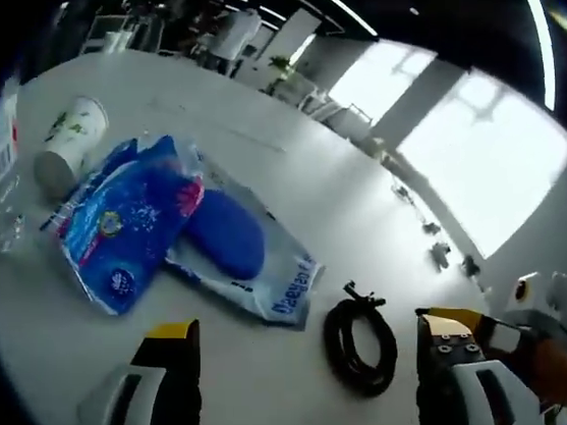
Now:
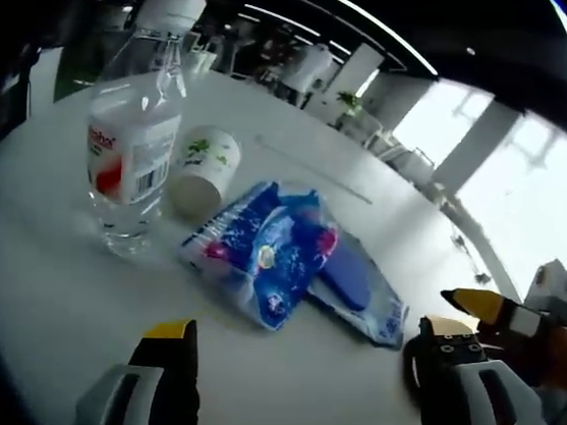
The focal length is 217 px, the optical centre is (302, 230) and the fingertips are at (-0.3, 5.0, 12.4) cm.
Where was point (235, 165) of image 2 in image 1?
[99, 132]
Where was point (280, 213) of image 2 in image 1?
[127, 169]
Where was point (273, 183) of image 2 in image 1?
[133, 140]
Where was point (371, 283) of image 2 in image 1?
[267, 243]
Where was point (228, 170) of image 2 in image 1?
[84, 138]
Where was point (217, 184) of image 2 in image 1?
[64, 155]
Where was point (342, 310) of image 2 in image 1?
[215, 280]
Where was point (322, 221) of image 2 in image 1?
[185, 172]
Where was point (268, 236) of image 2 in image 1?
[109, 199]
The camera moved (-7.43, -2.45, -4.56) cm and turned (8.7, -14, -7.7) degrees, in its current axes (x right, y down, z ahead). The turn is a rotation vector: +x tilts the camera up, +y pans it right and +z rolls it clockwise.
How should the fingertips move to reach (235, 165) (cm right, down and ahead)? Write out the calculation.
Match in image 1: (99, 132)
Lens distortion: too large to triangulate
Estimated depth: about 21.5 cm
Right of the camera: about -7.1 cm
Down from the camera: about -6.9 cm
Offset = (right, down, depth) - fingertips = (-7.1, -6.9, 21.5) - (-0.3, 5.0, 12.4) = (-6.8, -11.9, 9.1) cm
Would the fingertips close on that exact spot? no
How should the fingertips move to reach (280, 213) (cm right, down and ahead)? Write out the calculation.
Match in image 1: (127, 169)
Lens distortion: too large to triangulate
Estimated depth: about 20.0 cm
Right of the camera = (x - centre x) * depth / focal length = (280 - 302) * 20.0 / 217 = -2.0 cm
Down from the camera = (y - centre y) * depth / focal length = (213 - 230) * 20.0 / 217 = -1.6 cm
Offset = (right, down, depth) - fingertips = (-2.0, -1.6, 20.0) - (-0.3, 5.0, 12.4) = (-1.7, -6.6, 7.6) cm
Would the fingertips close on that exact spot? no
